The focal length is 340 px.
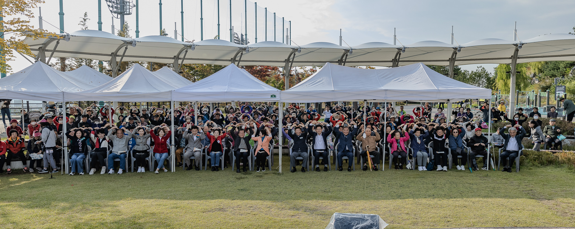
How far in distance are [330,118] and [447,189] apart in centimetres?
607

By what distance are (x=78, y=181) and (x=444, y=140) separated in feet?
27.5

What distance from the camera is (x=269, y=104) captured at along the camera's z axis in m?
27.3

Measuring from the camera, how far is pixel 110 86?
8.94m

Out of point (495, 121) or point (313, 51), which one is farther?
point (313, 51)

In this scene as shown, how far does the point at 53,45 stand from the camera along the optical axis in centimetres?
1440

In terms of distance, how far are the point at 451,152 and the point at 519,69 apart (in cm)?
3704

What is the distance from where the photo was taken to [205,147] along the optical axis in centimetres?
838

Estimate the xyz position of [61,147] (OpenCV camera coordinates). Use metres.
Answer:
(-5.59, 0.83, 8.30)

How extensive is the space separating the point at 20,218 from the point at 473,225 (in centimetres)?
638

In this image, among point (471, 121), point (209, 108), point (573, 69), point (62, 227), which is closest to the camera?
point (62, 227)

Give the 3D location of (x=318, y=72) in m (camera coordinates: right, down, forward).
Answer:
(0.87, -1.18, 9.36)

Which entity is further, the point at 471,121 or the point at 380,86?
the point at 471,121

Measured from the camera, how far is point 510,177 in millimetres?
7383

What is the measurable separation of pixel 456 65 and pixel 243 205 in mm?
18201

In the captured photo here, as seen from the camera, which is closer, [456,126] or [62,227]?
[62,227]

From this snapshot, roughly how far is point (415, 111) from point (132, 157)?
1231cm

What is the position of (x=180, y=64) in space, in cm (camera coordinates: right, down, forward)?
(-535, -251, 1675)

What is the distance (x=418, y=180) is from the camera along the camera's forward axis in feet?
23.4

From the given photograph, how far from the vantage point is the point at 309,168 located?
27.7ft

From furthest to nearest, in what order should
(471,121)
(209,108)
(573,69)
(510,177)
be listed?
(573,69) > (209,108) > (471,121) > (510,177)

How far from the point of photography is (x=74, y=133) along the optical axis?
312 inches

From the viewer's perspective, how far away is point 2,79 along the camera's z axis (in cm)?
884
